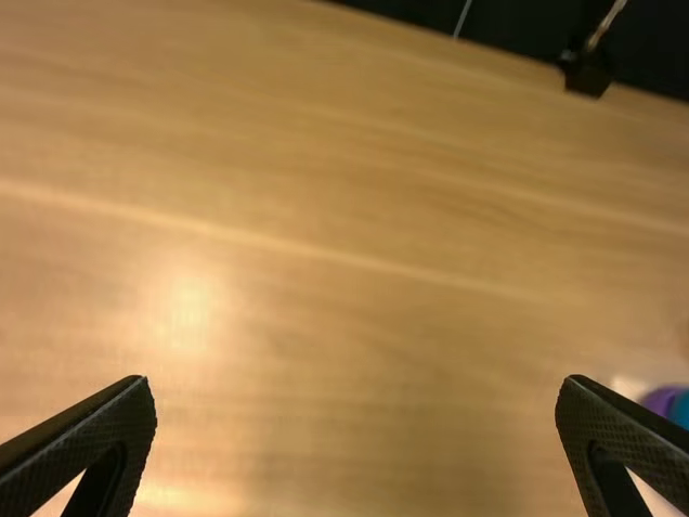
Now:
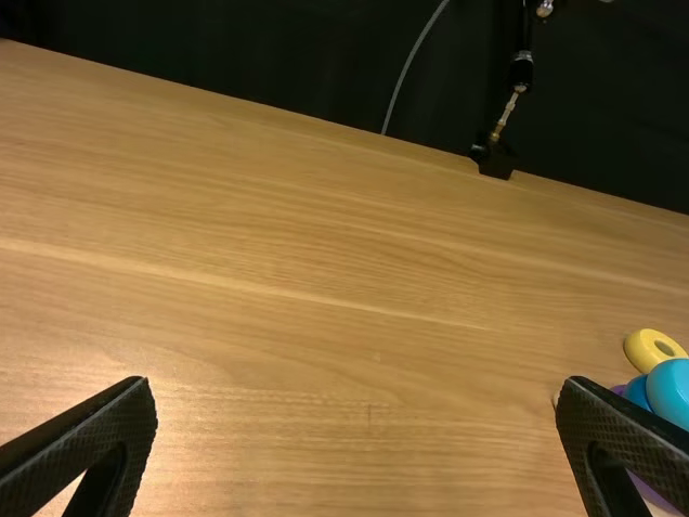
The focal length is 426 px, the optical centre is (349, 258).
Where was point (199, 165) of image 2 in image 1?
[245, 91]
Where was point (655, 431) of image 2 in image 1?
on the gripper
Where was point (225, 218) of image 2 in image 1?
[270, 161]
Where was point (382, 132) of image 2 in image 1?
[455, 33]
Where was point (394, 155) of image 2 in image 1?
[465, 69]
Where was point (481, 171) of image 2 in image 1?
[567, 86]
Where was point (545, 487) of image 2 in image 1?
[567, 477]
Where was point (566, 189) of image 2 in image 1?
[670, 112]
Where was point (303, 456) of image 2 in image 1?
[333, 432]
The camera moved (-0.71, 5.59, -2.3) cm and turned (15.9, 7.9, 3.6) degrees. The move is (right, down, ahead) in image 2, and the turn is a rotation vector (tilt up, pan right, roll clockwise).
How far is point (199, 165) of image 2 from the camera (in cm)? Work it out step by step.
Match in image 1: (245, 91)
Lens distortion: small
Corrected for the turn = (245, 91) rotated by (-15.9, -7.9, -3.6) degrees = (182, 221)
Parallax in y = 221 - 165 = 56 px
Pixels from centre = 221 - 258 = -37 px
Depth = (focal length * move down - pixels from centre * move ahead) / parallax = (426 * 5.59 - (-37) * (-2.3)) / 56 = (2381.34 - 85.1) / 56 = 2296.24 / 56 = 41.0 cm
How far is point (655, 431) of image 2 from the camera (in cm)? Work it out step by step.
Match in image 1: it moves with the camera, so can't triangulate
Depth by eye ~ 6.3 cm
